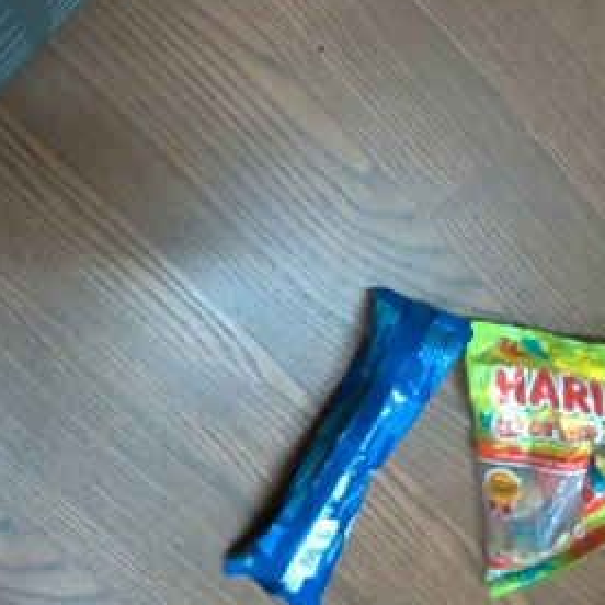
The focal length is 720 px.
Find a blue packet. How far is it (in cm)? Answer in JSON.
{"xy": [417, 338], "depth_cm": 38.9}
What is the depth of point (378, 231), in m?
0.428
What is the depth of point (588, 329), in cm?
47.3
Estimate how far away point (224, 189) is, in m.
0.402
